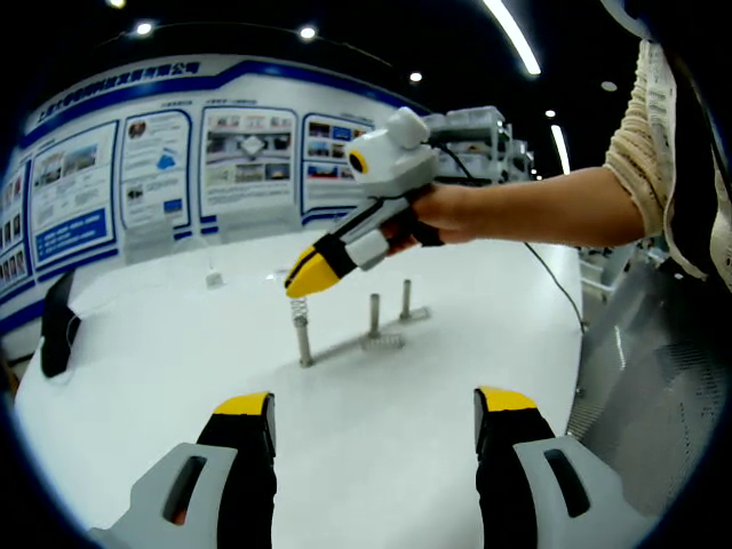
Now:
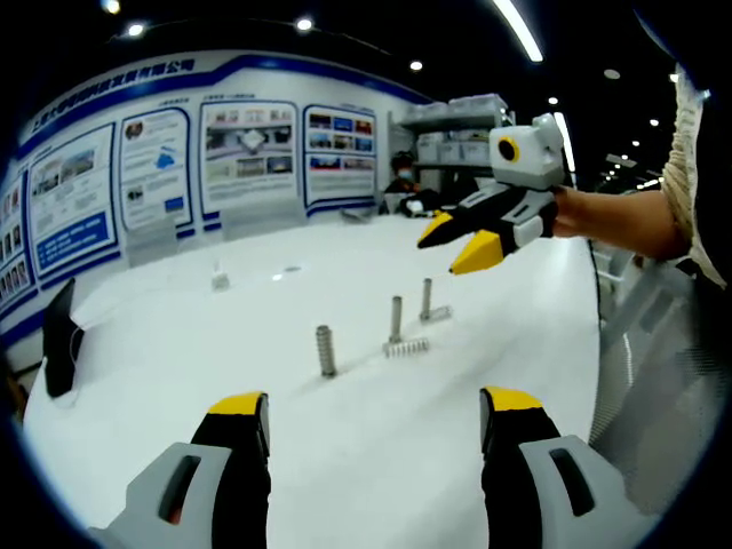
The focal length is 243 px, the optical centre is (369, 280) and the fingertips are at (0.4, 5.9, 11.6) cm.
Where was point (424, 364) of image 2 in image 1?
[399, 358]
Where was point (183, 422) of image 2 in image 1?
[172, 408]
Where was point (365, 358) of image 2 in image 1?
[342, 351]
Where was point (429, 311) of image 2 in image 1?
[409, 311]
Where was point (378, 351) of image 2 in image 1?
[355, 345]
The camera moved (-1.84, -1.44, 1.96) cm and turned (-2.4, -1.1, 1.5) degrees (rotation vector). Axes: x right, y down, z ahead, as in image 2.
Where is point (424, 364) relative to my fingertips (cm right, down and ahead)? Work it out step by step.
Same point in image 1: (399, 358)
Lens distortion: too large to triangulate
Depth ≈ 24.7 cm
Right of the camera ≈ 5.9 cm
Down from the camera ≈ 9.1 cm
Offset = (right, down, depth) - fingertips = (5.9, 9.1, 24.7) - (0.4, 5.9, 11.6) = (5.5, 3.2, 13.1) cm
Would closing now pinch that exact spot? no
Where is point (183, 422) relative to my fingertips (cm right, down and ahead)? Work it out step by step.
Same point in image 1: (172, 408)
Lens distortion: too large to triangulate
Depth ≈ 14.9 cm
Right of the camera ≈ -17.6 cm
Down from the camera ≈ 13.5 cm
Offset = (right, down, depth) - fingertips = (-17.6, 13.5, 14.9) - (0.4, 5.9, 11.6) = (-18.0, 7.6, 3.3) cm
Would closing now pinch that exact spot? no
